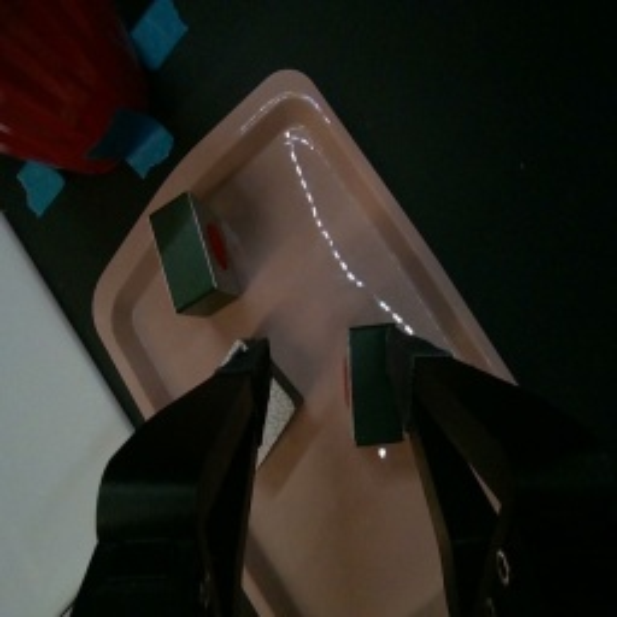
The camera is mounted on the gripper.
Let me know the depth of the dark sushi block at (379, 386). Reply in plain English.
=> It's 15.3 centimetres away.
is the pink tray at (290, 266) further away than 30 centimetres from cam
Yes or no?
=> No.
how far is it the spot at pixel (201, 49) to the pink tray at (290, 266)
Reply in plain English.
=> They're about 10.5 centimetres apart.
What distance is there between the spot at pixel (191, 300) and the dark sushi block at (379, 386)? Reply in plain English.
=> Looks like 8.5 centimetres.
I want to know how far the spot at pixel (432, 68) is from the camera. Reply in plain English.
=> It's roughly 19.4 centimetres from the lens.
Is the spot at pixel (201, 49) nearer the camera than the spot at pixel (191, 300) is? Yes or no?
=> No.
